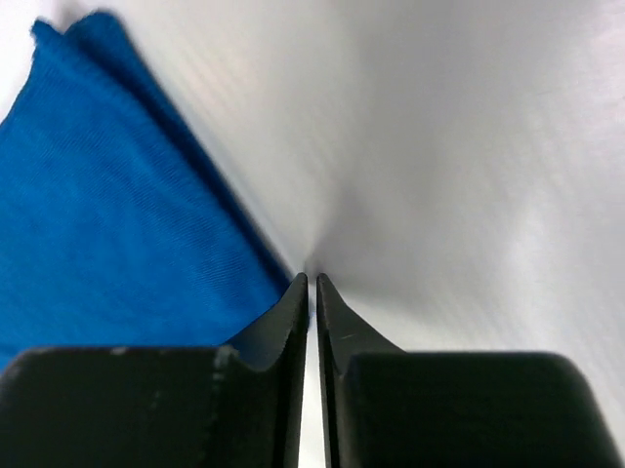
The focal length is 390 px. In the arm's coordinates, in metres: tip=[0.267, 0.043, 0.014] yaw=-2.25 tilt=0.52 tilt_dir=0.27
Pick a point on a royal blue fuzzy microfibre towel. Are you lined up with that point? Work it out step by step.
Royal blue fuzzy microfibre towel: at (129, 246)
Where the gripper would land: (321, 269)
Offset right in the image ≈ -0.104 m
Offset up in the image ≈ -0.015 m, ignoring height (the point only appears above the landing spot because of the viewpoint)
Image right, in the arm's axes = (cos(yaw), sin(yaw)) = (cos(-2.25), sin(-2.25)) = (-0.628, -0.778)
Image up, in the arm's axes = (-sin(yaw), cos(yaw)) = (0.778, -0.628)
Move = offset right × image right + offset up × image up = -0.104 × (-0.628, -0.778) + (-0.015) × (0.778, -0.628) = (0.054, 0.090) m
New position = tip + move = (0.267, 0.043) + (0.054, 0.090) = (0.321, 0.133) m
Length of the move = √(0.054² + 0.090²) = 0.105 m
Lined up (within 0.02 m)? 0.105 ≥ 0.02, so no
